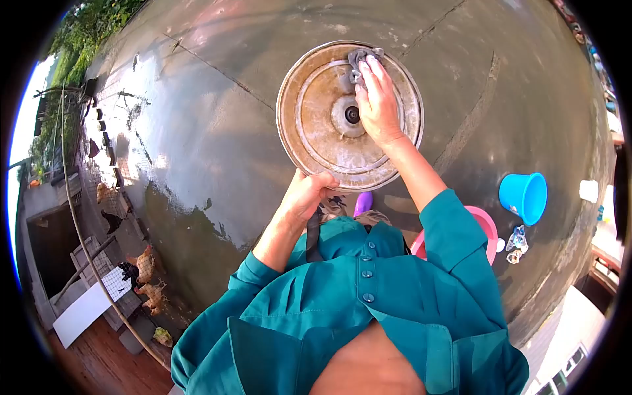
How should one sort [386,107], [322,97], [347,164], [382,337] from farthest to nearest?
[347,164]
[322,97]
[386,107]
[382,337]

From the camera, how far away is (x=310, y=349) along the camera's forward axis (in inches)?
4.86

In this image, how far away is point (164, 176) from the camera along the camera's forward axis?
131.8cm

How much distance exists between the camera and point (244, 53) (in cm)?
110.6

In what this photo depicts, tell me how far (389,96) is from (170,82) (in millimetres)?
1888

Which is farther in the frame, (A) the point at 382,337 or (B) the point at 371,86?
(B) the point at 371,86

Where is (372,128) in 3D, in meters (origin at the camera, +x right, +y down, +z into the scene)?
(0.079, -0.102, 0.293)

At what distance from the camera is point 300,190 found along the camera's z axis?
294 mm

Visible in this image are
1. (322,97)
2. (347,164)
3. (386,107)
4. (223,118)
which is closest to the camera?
(386,107)

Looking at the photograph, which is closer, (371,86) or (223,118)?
(371,86)

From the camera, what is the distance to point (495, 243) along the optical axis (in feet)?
3.008

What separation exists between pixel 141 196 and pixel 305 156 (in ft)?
6.645

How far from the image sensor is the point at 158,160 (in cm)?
130.8

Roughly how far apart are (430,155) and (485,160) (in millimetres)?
453

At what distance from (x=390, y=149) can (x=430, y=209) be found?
11.1 centimetres

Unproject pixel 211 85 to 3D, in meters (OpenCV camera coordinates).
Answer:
(-0.807, -0.806, 1.175)

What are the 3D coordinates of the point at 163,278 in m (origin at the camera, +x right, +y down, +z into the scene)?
(-1.781, 0.943, 1.621)

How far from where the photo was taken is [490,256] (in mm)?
935

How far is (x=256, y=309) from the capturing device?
196mm

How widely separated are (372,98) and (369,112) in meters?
0.022

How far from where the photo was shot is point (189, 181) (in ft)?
4.302

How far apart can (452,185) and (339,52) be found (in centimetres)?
117.6

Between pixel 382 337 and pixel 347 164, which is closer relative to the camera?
pixel 382 337
